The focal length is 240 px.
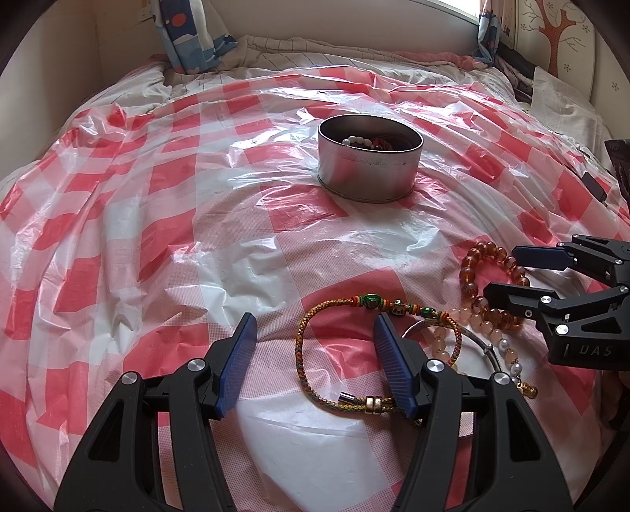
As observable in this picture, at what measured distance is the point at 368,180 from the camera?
7.10 inches

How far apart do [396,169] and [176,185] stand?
200mm

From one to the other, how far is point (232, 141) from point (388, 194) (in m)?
0.212

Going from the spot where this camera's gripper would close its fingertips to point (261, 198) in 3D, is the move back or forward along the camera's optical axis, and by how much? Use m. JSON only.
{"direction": "forward", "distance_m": 0.053}

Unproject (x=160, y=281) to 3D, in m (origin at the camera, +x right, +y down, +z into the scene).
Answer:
(-0.101, 0.016, 0.136)

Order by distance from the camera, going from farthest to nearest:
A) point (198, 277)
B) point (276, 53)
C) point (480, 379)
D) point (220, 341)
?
point (276, 53) → point (198, 277) → point (220, 341) → point (480, 379)

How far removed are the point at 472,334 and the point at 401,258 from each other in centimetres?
6.5

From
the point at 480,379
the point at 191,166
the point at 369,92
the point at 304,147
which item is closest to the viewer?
the point at 480,379

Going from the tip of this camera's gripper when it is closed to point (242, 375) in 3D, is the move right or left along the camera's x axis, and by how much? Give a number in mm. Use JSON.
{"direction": "left", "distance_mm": 30}

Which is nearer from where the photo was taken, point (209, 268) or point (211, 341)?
point (211, 341)

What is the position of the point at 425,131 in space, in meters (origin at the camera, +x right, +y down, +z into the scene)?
(0.141, -0.157, 0.254)

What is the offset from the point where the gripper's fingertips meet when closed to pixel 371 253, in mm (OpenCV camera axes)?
(36, -37, 19)

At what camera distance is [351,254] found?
148mm

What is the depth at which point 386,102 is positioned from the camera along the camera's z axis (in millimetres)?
368

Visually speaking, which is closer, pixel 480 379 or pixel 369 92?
pixel 480 379

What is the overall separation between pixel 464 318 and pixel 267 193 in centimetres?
16.7

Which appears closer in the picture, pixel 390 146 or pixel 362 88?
pixel 390 146

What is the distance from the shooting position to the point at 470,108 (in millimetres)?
292

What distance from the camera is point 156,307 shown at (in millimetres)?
128

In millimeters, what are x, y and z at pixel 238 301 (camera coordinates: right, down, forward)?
(-42, 25, 131)

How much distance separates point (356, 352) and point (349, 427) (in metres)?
0.038

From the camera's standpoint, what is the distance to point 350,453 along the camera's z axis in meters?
0.071

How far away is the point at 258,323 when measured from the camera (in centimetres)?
12.2

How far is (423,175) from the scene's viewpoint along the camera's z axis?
21.7 cm

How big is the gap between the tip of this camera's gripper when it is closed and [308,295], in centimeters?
1.4

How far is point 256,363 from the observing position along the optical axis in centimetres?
10.5

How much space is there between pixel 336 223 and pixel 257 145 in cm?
16.9
